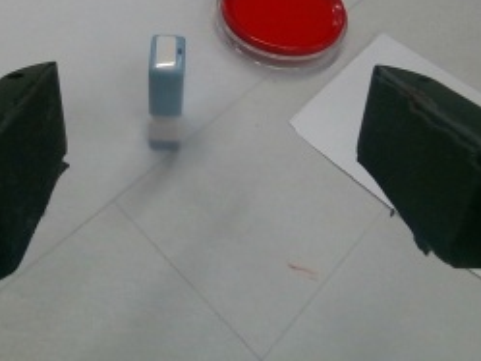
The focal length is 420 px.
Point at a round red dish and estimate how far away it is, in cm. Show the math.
Pixel: (282, 12)
Opposite edges: (221, 14), (346, 14)
Size in the image = 346 − 221 = 125 px
Real size ≈ 7.6 cm
Distance = focal length × real size ÷ size in the image = 420 × 7.6 ÷ 125 = 25.5 cm
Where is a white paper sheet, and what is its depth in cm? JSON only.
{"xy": [342, 118], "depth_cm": 22.9}
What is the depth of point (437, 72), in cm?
25.2
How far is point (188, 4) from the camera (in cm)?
27.2
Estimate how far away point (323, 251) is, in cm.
19.0
